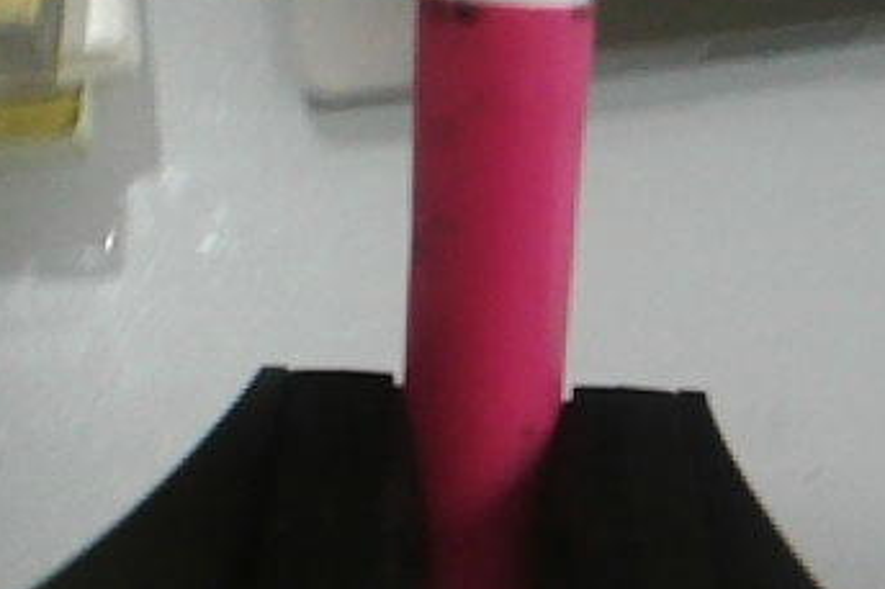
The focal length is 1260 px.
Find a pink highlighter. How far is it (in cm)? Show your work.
Position in the image: (502, 55)
Edges: (406, 390), (563, 398)
Size in pixels = sqrt((563 - 406)^2 + (398 - 390)^2) = 157 px
Physical size ≈ 1.3 cm
Depth = focal length * physical size / size in pixels = 1260 * 1.3 / 157 = 10.4 cm
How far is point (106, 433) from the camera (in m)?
0.34
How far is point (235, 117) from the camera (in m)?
0.38
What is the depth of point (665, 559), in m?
0.09
